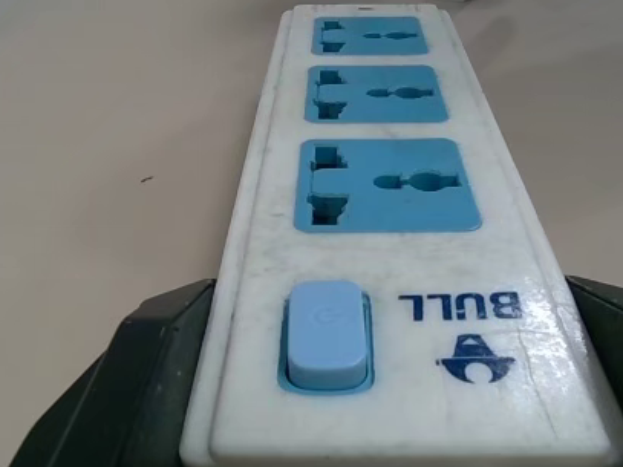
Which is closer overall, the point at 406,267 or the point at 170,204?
the point at 406,267

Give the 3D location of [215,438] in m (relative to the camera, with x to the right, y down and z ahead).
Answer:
(-0.011, 0.025, 0.071)

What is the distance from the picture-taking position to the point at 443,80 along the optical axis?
0.154m

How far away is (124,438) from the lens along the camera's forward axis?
0.061m

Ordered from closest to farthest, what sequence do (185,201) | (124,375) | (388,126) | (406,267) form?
(124,375)
(406,267)
(388,126)
(185,201)

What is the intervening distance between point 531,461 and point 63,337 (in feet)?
0.349

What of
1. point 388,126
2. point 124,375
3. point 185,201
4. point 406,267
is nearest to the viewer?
point 124,375

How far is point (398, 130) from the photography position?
133 millimetres

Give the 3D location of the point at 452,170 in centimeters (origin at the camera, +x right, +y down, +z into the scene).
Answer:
(2.7, -1.2, 11.7)

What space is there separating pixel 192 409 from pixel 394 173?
0.062m

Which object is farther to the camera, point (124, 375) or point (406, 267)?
point (406, 267)

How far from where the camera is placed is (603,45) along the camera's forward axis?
0.244m

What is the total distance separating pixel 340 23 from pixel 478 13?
11.8 cm

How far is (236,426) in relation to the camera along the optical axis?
0.238 feet

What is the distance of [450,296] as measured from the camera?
0.289 ft

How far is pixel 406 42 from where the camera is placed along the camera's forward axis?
0.177m

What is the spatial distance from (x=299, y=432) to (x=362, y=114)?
0.289 ft

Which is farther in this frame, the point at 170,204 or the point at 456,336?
the point at 170,204

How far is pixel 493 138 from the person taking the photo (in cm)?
12.8

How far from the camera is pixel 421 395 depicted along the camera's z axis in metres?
0.075

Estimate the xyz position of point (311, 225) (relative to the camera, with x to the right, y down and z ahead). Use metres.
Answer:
(0.000, -0.001, 0.105)

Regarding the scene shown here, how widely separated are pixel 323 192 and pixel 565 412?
0.194 ft
